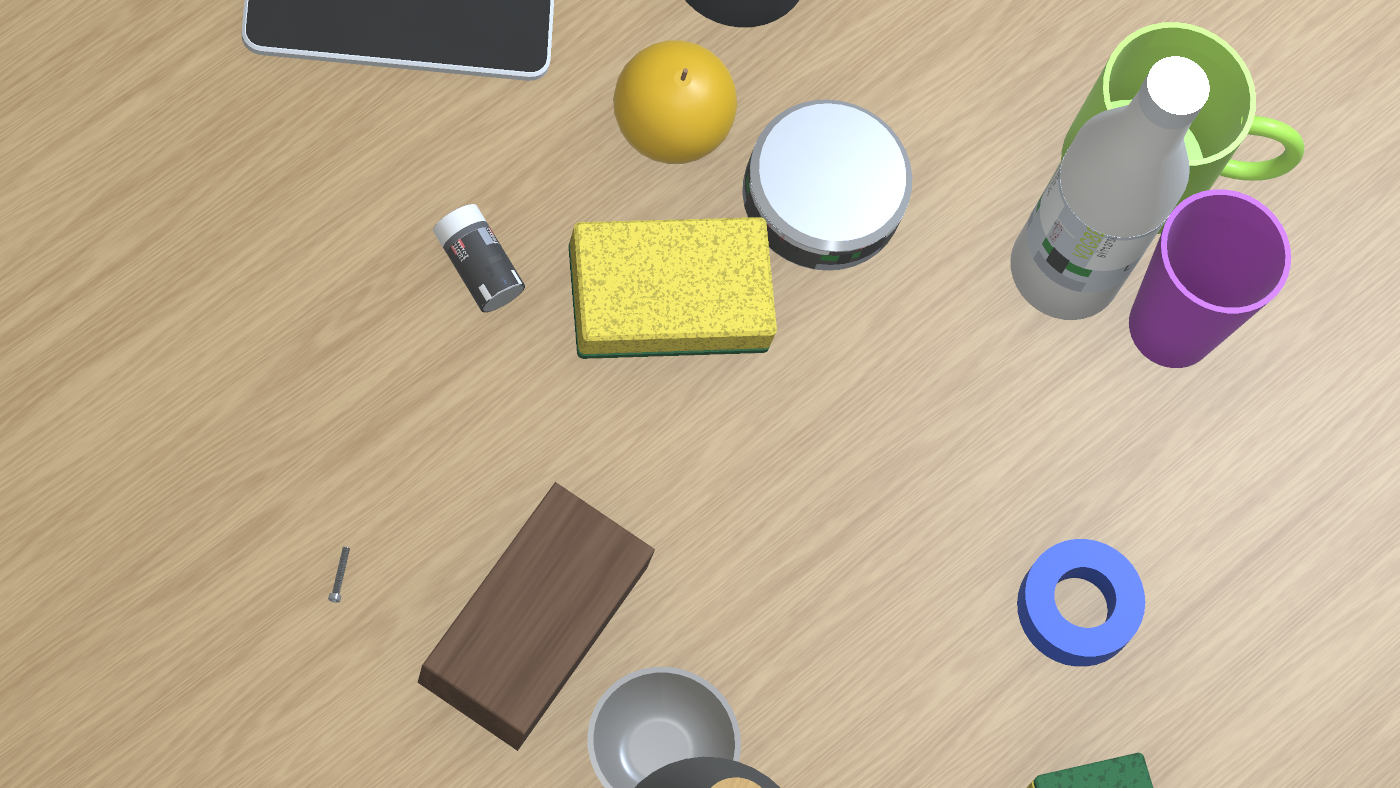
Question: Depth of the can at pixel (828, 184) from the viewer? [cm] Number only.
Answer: 198

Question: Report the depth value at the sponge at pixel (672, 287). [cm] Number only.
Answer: 196

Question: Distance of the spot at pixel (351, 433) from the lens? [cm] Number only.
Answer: 194

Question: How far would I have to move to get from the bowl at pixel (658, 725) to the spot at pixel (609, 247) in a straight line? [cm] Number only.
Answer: 25

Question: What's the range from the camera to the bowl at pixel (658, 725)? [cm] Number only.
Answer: 190

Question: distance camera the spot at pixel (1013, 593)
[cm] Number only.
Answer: 196

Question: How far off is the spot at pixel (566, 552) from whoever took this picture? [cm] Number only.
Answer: 190

